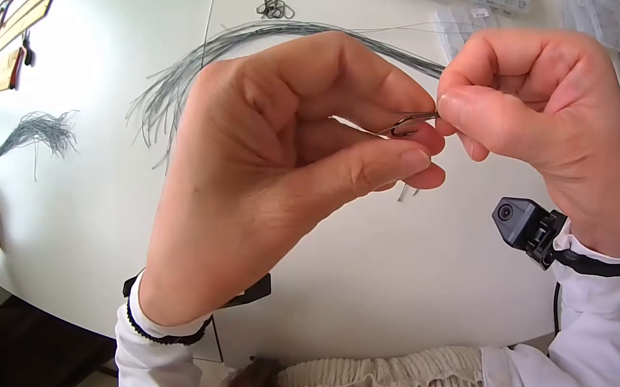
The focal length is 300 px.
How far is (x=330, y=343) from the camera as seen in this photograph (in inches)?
10.26

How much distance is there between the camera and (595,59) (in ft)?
0.187

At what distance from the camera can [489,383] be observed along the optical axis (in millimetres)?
156

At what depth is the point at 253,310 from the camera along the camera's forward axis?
0.260 meters

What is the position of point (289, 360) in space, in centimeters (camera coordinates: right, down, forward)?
(-2.6, 15.9, 25.5)

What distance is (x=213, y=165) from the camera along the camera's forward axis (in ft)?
0.265

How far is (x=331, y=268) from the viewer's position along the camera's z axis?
0.825 feet

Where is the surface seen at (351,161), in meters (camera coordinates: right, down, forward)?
(0.013, -0.010, 0.094)

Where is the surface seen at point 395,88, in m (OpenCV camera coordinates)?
(0.028, -0.035, 0.092)

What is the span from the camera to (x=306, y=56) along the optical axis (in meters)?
0.082

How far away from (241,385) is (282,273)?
10.6 centimetres

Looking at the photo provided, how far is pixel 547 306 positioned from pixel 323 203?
35.4cm

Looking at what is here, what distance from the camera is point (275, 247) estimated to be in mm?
87

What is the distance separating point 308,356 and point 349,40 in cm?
27.2

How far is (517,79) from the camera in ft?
0.302

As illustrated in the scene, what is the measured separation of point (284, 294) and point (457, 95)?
8.68 inches
